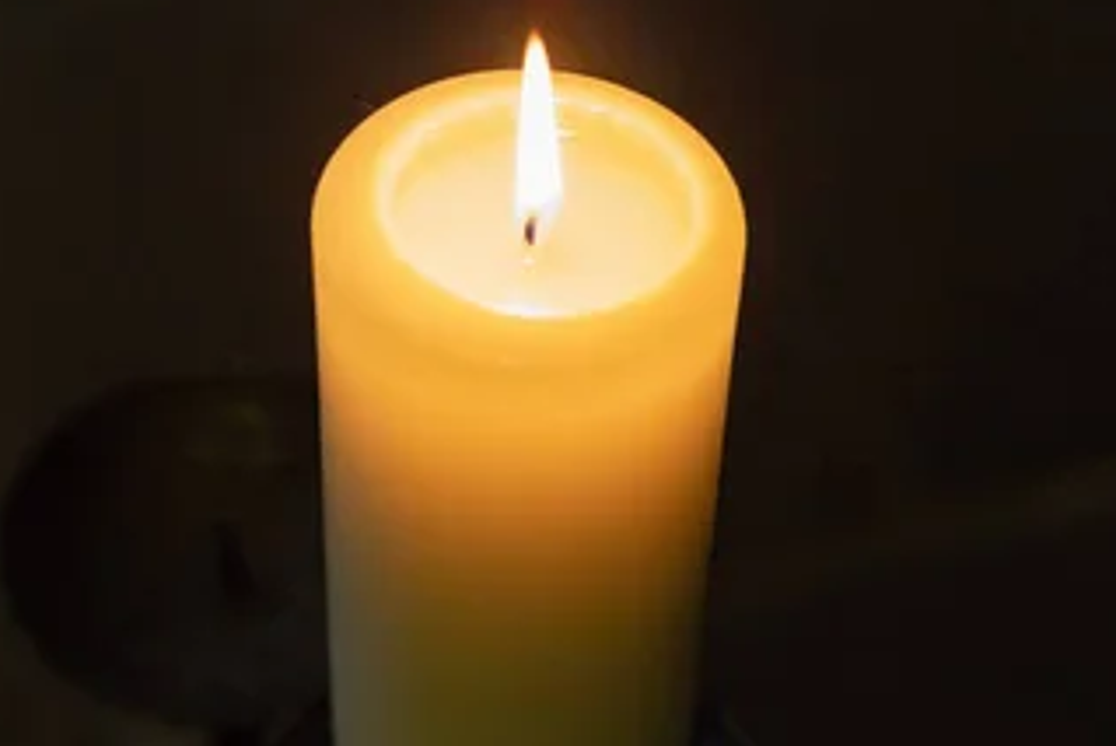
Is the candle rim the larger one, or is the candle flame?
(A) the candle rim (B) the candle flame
(A) the candle rim
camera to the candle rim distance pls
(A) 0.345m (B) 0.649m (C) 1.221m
(B) 0.649m
